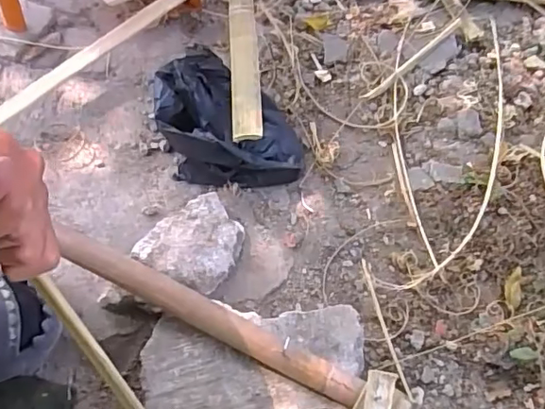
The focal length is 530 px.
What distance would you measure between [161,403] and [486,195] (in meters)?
0.516

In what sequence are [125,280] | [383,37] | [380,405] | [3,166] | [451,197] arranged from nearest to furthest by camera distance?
1. [3,166]
2. [380,405]
3. [125,280]
4. [451,197]
5. [383,37]

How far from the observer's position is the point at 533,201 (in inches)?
28.97

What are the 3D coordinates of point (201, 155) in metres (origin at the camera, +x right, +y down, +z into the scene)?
(-0.094, -0.065, 0.709)

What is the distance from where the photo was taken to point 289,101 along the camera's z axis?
2.677ft

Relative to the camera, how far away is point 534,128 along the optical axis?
0.788 meters

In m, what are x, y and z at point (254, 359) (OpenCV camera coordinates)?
(-0.020, 0.175, 0.597)

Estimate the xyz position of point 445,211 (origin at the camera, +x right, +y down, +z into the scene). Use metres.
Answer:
(0.248, 0.009, 0.750)

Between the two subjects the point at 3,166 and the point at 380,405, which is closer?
the point at 3,166

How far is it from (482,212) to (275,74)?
0.378 m

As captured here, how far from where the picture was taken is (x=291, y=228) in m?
0.725

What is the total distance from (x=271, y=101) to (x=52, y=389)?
475 millimetres

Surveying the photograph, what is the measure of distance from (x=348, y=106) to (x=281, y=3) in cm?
22.4

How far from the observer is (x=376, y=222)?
2.438ft

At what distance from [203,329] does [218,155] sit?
23.1cm

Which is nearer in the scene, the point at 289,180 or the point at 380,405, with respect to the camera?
the point at 380,405

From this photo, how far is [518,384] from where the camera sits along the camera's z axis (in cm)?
65.7

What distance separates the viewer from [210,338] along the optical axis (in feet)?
1.987

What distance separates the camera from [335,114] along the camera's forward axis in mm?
811

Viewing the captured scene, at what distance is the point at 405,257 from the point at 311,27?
407 millimetres

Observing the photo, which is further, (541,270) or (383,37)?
(383,37)

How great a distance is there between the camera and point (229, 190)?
0.743 m

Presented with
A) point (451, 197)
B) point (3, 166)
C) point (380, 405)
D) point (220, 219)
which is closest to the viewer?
point (3, 166)
